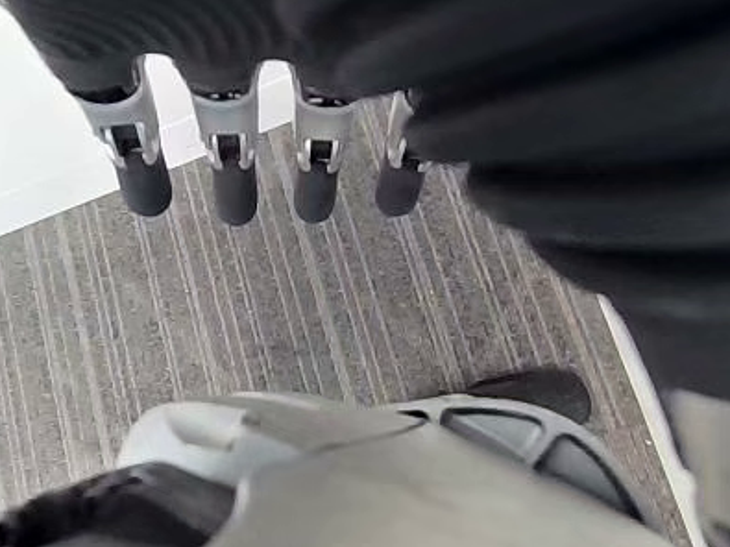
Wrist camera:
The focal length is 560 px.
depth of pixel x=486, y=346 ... 537 mm.
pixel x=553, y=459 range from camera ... 166 mm.
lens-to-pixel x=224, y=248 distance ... 608 mm.
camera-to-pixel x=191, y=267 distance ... 614 mm.
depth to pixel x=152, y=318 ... 619 mm.
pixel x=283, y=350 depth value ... 581 mm.
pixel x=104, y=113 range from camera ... 125 mm.
